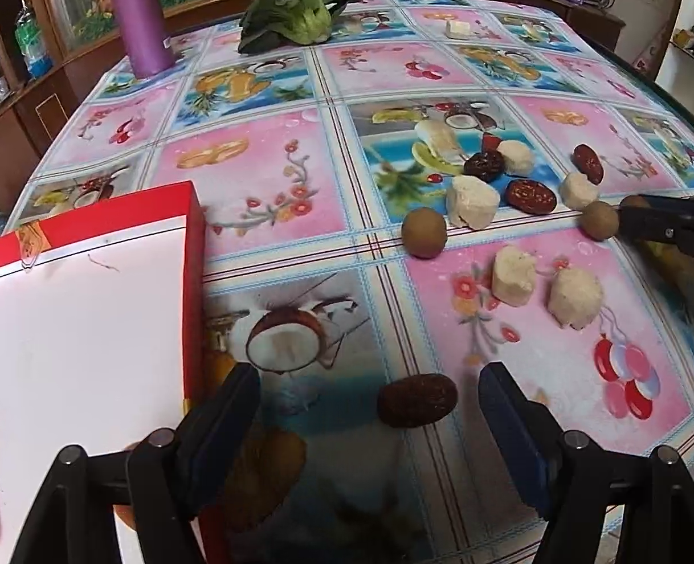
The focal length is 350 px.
Query: Please report the distance between the lens and the green leafy vegetable @ column 296, row 16. Report lengths in inches.
Result: 11.7 inches
Query: does the spot at pixel column 596, row 125 sit closer to the lens than the spot at pixel column 105, row 336 does
Return a boolean.
Result: false
Query: Say how far the dark wrinkled date @ column 417, row 399 is from the spot at pixel column 105, row 336. Report lengths in inches.
Result: 5.6 inches
Query: If you stretched a string from the spot at pixel column 596, row 125 straight to the green leafy vegetable @ column 296, row 16, how long would it be in inches?
Result: 12.7 inches
Query: Depth reading at the spot at pixel column 330, row 194 in inches?
Result: 7.4 inches
Query: What's the extra depth of the spot at pixel column 517, row 51 beyond the dark wrinkled date @ column 417, row 399 in inches?
Result: 8.7 inches
